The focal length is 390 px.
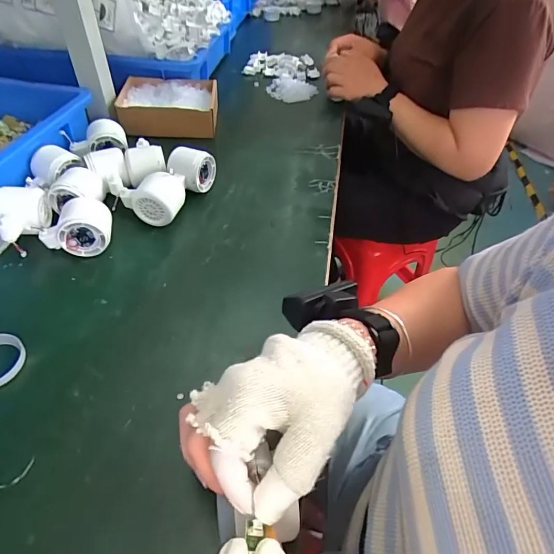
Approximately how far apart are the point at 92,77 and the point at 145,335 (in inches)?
20.37

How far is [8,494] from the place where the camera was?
12.29 inches

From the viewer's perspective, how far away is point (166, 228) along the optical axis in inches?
20.86

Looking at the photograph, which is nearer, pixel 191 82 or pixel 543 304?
pixel 543 304

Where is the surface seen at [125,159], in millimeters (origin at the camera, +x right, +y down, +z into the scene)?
(-221, -172, 570)

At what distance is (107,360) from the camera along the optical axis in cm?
38.1

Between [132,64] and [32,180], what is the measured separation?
36.1 cm

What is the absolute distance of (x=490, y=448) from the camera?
20.3cm

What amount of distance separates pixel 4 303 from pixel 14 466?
7.37 inches

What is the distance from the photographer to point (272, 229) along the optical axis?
21.11 inches

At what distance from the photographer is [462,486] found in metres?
0.202

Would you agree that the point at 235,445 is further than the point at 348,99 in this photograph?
No

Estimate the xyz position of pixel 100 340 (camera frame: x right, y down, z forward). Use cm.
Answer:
(-18.0, 6.5, 39.8)

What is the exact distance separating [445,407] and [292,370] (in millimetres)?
93

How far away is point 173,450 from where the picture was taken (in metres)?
0.338

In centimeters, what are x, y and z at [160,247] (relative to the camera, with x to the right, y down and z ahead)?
(-15.1, -3.8, 50.7)

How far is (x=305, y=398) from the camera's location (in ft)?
0.799

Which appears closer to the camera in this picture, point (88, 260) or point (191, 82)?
point (88, 260)

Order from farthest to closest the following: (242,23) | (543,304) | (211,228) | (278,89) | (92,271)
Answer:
(242,23)
(278,89)
(211,228)
(92,271)
(543,304)

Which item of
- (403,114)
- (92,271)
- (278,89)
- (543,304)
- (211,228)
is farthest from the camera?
(278,89)

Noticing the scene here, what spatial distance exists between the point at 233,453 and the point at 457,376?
14.3cm

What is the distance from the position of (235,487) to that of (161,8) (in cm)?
90.0

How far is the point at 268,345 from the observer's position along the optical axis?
0.282 meters
